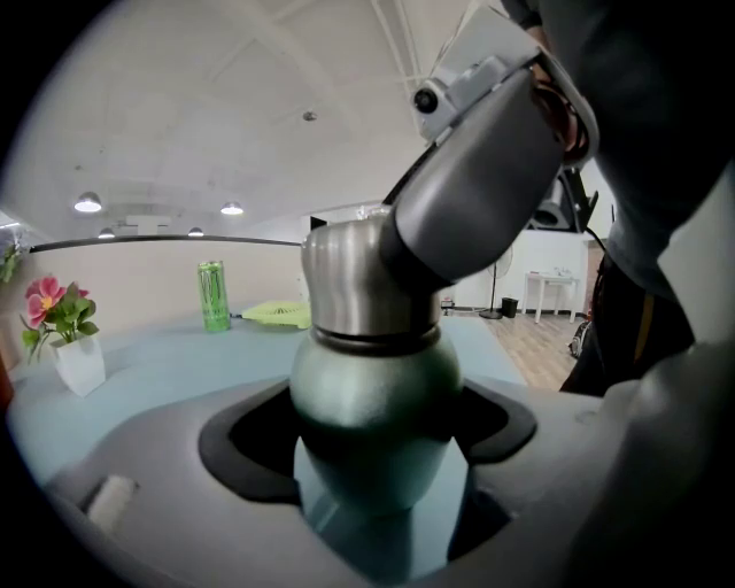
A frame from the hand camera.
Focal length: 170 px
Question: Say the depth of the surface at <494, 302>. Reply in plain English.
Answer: Roughly 2.61 m.

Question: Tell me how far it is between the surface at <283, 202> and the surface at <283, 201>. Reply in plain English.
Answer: 0.03 m

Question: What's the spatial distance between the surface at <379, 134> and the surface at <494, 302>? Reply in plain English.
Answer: 3.98 m

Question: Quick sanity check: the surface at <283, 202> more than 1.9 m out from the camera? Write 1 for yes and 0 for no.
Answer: 1

